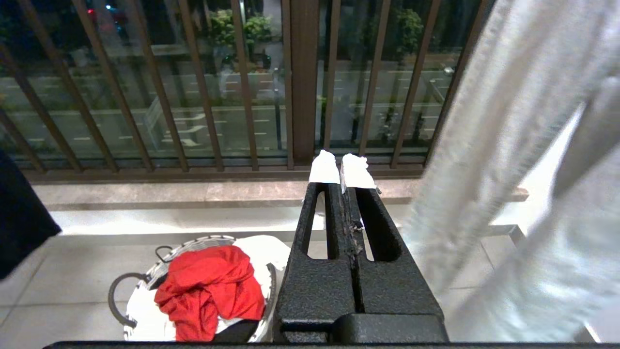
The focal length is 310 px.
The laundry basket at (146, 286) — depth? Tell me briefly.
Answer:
Looks like 824 millimetres.
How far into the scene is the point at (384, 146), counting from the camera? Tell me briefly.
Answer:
Around 1099 millimetres.
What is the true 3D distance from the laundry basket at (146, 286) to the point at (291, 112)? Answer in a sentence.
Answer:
I get 639 millimetres.
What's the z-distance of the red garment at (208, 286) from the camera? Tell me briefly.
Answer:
Around 711 millimetres.
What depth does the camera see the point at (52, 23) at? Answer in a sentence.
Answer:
It's 793 millimetres away.
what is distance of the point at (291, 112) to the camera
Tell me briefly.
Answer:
984 millimetres from the camera.
